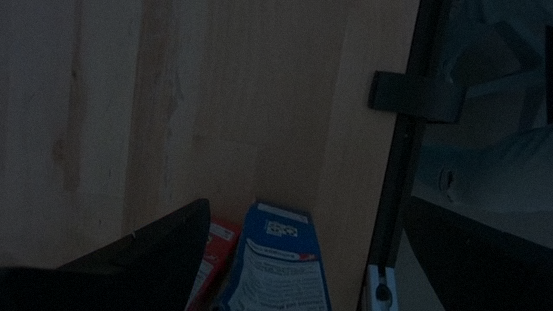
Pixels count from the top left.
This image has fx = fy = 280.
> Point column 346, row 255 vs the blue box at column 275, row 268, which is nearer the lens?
The blue box at column 275, row 268
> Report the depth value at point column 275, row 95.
19 centimeters
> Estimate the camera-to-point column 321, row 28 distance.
18 centimeters
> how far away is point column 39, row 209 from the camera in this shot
21 centimeters
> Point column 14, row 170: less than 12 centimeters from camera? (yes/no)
No
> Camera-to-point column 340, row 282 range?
21 centimeters
